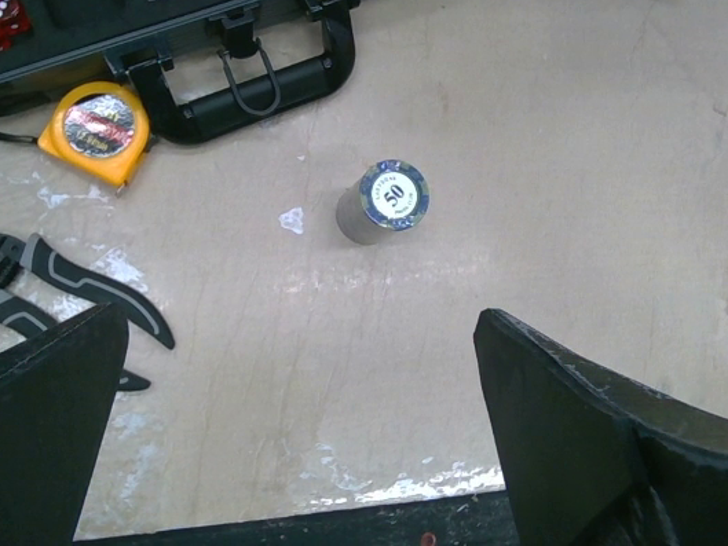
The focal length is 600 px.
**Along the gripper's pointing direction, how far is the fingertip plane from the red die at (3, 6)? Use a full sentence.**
In the gripper's forward direction, the gap from the tips to the red die at (3, 6) measures 0.22 m.

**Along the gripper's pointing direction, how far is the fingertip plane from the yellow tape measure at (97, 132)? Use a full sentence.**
In the gripper's forward direction, the gap from the tips to the yellow tape measure at (97, 132) measures 0.19 m.

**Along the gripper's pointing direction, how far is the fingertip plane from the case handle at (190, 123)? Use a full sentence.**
In the gripper's forward direction, the gap from the tips to the case handle at (190, 123) measures 0.20 m.

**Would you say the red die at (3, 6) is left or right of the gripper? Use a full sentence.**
Compared with the jaws, the red die at (3, 6) is off to the left.

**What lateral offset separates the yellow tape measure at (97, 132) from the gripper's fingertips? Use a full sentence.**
The TCP must translate sideways to align with the yellow tape measure at (97, 132), by 0.13 m left.

